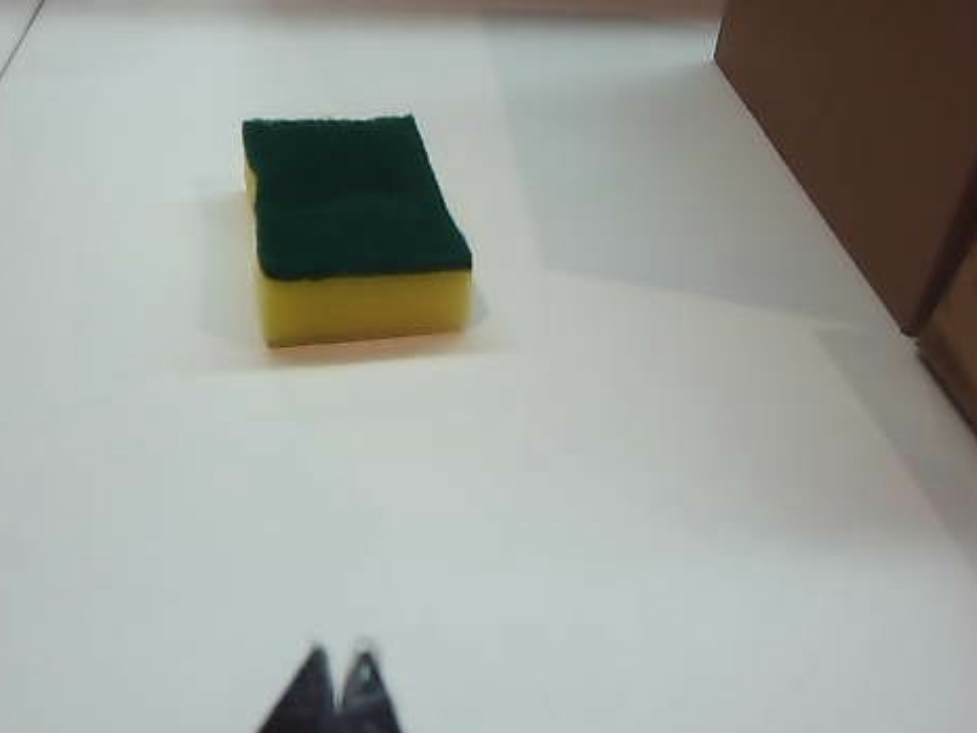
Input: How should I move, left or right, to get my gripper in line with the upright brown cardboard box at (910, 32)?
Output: right
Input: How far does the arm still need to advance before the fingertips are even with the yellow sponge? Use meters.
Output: about 0.228 metres
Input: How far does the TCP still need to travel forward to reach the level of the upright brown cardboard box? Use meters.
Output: about 0.273 metres
